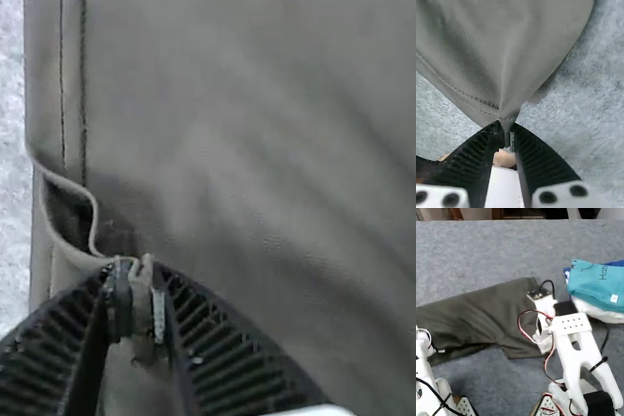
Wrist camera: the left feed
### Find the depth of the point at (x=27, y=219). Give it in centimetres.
16.2

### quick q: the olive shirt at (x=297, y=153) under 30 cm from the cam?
yes

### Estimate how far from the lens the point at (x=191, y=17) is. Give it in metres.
0.159

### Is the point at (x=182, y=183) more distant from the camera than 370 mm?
no

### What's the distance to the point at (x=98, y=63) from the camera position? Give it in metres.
0.158

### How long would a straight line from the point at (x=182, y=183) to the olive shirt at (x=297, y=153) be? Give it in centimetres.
3.6

